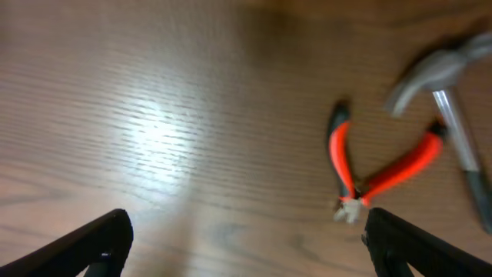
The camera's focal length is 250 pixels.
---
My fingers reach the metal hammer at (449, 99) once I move 14cm right, 2cm up and 10cm forward.
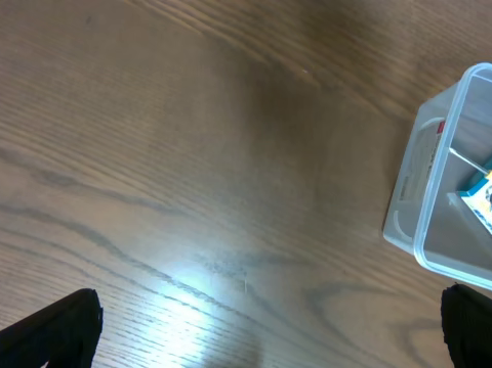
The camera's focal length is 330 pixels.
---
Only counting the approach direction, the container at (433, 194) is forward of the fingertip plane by 18cm.
